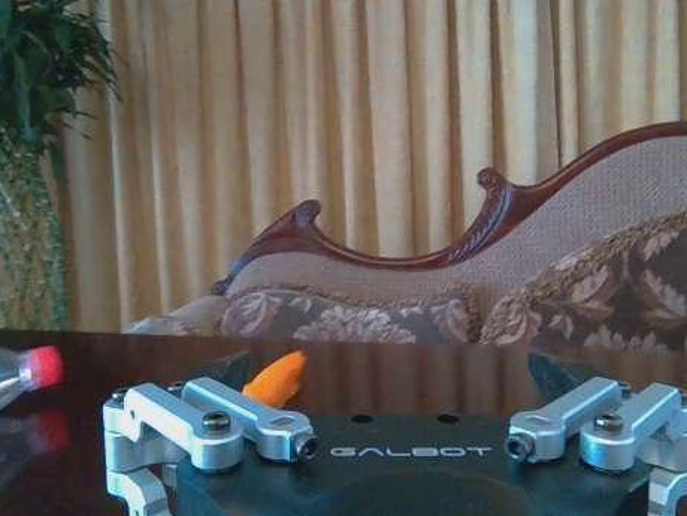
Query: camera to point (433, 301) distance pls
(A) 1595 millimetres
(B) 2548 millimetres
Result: A
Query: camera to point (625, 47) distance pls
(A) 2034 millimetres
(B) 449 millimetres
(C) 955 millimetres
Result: A
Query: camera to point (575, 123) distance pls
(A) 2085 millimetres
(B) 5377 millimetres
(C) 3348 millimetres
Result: A
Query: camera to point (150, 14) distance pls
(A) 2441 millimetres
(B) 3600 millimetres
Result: A
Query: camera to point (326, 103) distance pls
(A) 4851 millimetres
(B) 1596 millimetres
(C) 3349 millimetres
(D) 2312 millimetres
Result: D
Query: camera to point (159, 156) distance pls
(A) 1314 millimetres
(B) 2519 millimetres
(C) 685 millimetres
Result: B
